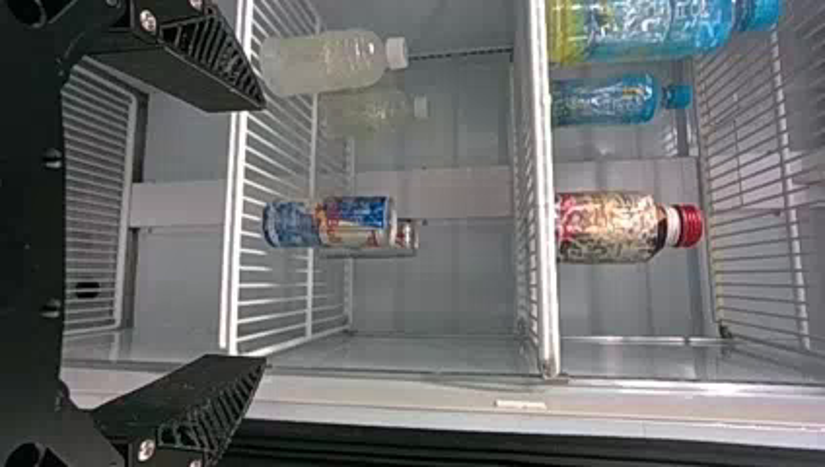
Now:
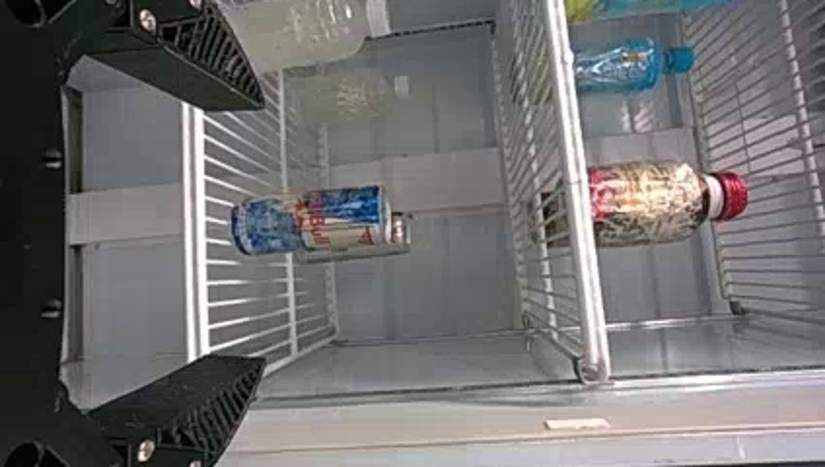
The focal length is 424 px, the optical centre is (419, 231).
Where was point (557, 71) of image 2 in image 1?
[536, 111]
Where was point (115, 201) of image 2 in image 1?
[169, 192]
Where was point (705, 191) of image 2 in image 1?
[662, 220]
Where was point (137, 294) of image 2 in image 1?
[181, 274]
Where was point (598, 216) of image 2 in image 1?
[565, 236]
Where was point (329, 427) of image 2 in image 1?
[326, 390]
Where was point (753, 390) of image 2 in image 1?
[685, 394]
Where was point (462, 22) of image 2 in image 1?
[483, 49]
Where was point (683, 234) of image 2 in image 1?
[643, 256]
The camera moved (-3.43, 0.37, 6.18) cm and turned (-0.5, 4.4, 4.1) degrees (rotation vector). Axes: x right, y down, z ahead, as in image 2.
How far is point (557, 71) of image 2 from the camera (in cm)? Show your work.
Same point in image 1: (536, 111)
Lens distortion: small
Corrected for the turn = (536, 111) rotated by (0.5, -4.4, -4.1) degrees = (493, 102)
Disparity in x = 493 - 557 = -64 px
Pixels from centre = 493 - 419 = 74 px
Depth = (focal length * move right - pixels from centre * move ahead) / disparity = (424 * (-3.43) - 74 * 6.18) / (-64) = (-1454.32 - 457.32) / (-64) = -1911.64 / (-64) = 29.9 cm
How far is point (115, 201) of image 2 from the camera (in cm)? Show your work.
Same point in image 1: (169, 192)
Lens distortion: small
Corrected for the turn = (169, 192) rotated by (0.5, -4.4, -4.1) degrees = (120, 206)
Disparity in x = 120 - 115 = 5 px, too small to triangulate
Depth: about 68.4 cm
